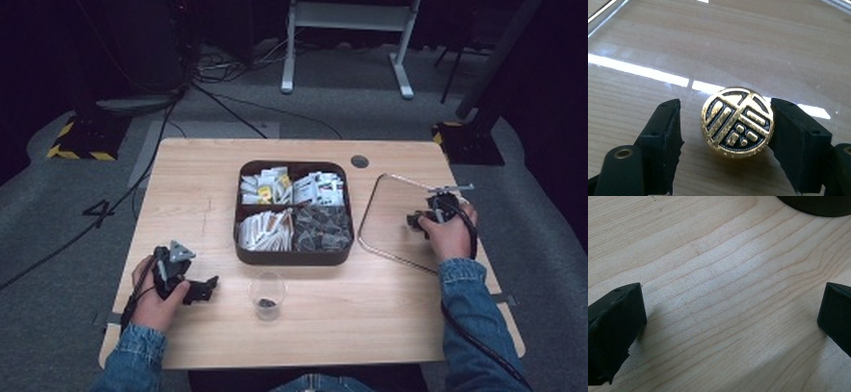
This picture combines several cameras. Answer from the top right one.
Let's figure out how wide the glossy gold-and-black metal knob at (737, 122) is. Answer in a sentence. It's about 28 millimetres across.
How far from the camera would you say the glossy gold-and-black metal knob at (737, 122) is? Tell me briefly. Roughly 82 millimetres from the viewpoint.
